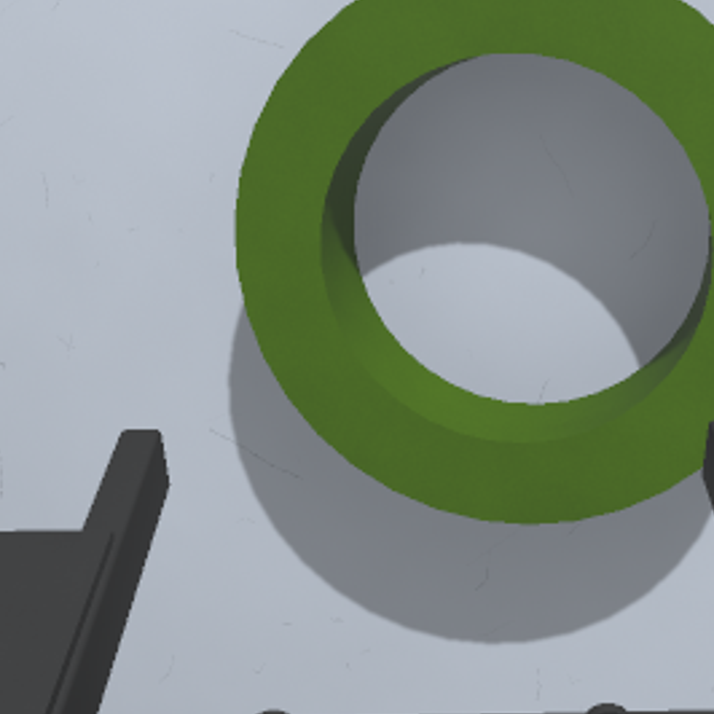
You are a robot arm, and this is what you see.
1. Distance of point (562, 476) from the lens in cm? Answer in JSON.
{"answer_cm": 22.2}
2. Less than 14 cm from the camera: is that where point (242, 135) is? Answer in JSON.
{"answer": false}
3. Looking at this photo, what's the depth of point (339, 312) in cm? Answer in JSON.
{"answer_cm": 22.9}
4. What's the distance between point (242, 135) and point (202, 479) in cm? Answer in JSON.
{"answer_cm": 8.3}
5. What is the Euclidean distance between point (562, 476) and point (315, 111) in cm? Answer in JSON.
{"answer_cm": 8.7}
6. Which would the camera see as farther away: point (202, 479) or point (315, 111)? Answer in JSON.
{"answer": "point (202, 479)"}
